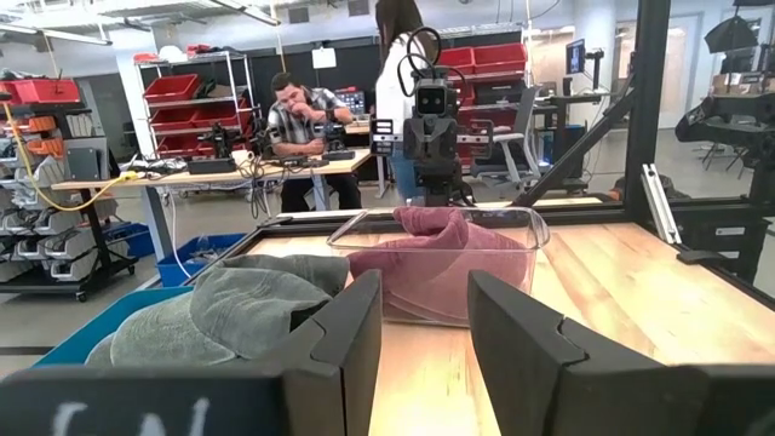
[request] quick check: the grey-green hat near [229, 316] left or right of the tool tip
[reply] left
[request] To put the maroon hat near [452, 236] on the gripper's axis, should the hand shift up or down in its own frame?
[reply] down
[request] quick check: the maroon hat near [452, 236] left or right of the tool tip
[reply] right
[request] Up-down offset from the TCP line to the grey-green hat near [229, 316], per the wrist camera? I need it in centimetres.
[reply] down by 11.3 cm
